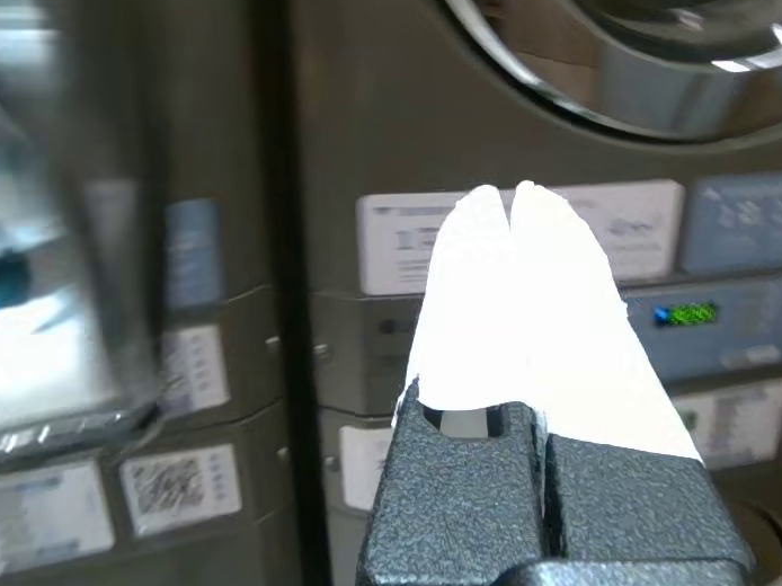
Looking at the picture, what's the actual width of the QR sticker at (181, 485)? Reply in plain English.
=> Edge to edge, the QR sticker at (181, 485) spans 4.0 in.
